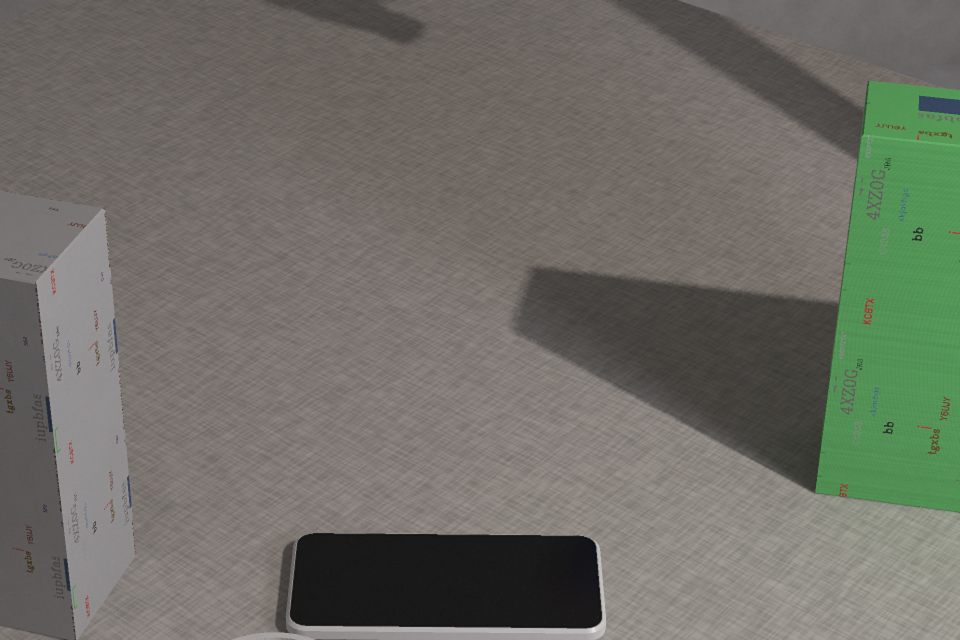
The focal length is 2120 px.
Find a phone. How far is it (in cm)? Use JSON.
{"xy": [445, 587], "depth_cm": 103.5}
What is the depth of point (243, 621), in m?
1.024
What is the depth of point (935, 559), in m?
1.073
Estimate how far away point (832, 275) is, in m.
1.303
